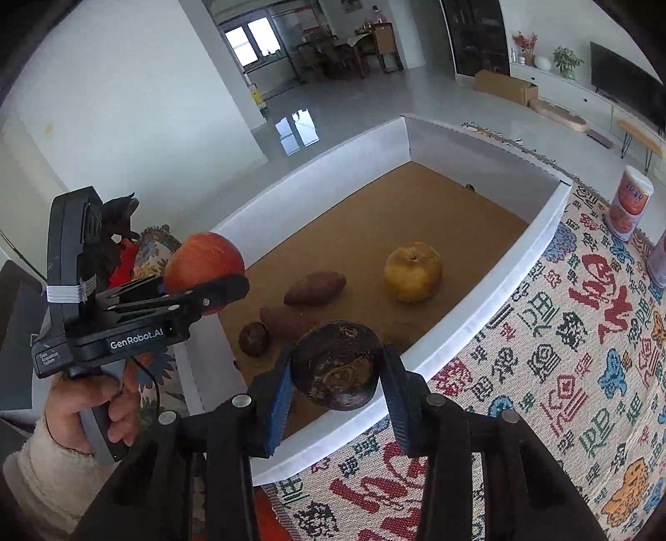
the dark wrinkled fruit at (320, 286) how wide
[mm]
40
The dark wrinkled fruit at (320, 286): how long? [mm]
67
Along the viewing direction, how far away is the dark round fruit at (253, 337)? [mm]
296
